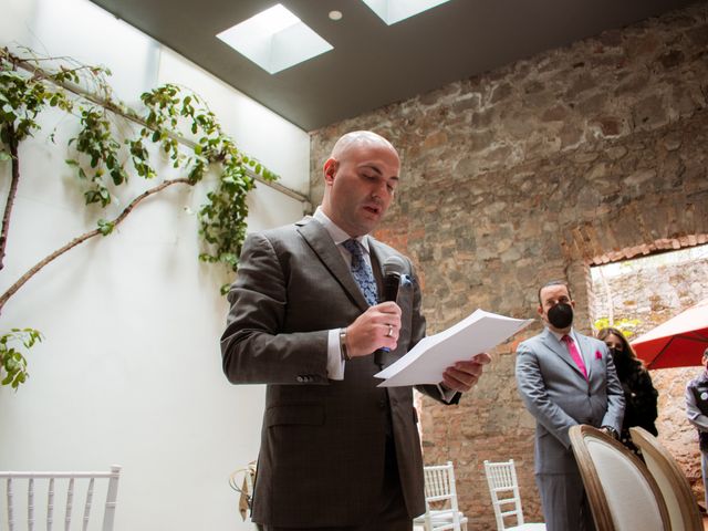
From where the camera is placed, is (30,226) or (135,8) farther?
(135,8)

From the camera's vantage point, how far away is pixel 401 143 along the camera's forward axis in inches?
227

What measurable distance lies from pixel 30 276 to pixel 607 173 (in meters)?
4.23

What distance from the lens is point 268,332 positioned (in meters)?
1.24

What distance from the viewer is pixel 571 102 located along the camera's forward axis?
4879 millimetres

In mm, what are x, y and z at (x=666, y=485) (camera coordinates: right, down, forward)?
(793, 557, 1463)

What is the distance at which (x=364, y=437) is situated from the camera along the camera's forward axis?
1.18m

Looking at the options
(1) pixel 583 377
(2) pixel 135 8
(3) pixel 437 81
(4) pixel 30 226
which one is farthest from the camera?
(3) pixel 437 81

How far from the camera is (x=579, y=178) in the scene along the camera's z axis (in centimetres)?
471

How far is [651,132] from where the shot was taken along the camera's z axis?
446 centimetres

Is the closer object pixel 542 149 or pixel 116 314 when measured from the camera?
pixel 116 314

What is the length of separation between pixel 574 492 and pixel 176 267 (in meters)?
3.26

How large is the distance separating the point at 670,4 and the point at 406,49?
2074 millimetres

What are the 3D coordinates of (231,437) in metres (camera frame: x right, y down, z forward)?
(-1.01, 1.43, 4.78)

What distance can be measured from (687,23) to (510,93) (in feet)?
4.66

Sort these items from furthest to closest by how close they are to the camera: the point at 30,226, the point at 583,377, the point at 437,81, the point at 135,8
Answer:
the point at 437,81 > the point at 135,8 > the point at 30,226 > the point at 583,377

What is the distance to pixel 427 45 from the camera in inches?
194

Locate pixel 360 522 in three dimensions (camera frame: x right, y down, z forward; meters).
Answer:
(0.01, 0.50, 1.13)

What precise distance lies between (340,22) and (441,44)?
36.3 inches

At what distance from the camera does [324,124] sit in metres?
6.25

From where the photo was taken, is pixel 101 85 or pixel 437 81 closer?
pixel 101 85

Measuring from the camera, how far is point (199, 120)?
480 cm

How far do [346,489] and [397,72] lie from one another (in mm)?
4755
